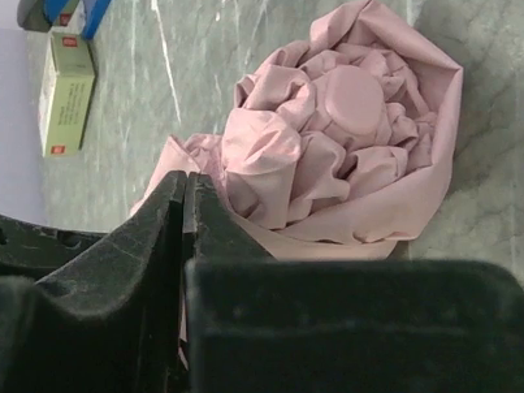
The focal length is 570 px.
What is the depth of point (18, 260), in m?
0.17
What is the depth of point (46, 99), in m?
0.51
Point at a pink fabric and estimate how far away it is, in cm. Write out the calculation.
Position in the image: (325, 163)
Edge pixels: (235, 86), (447, 185)
Span in pixels = √((447 − 235)² + (185 − 86)²) = 234 px
True span ≈ 6.3 cm
Distance = focal length × true span / span in pixels = 570 × 6.3 / 234 = 15.3 cm
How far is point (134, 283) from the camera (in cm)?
7.7
